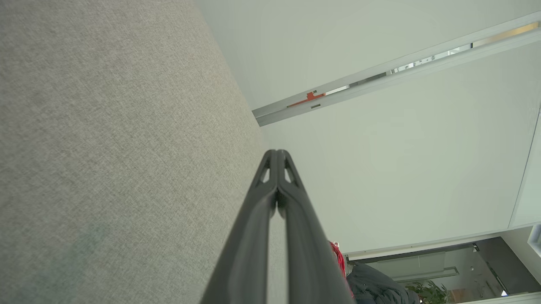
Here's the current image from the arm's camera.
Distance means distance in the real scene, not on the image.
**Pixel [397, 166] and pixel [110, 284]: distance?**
roughly 91.9 centimetres

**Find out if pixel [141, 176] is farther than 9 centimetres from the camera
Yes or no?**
yes

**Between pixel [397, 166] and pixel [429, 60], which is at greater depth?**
pixel [397, 166]

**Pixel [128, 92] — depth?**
roughly 17.4 centimetres

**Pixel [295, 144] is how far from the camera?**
roughly 83.2 centimetres

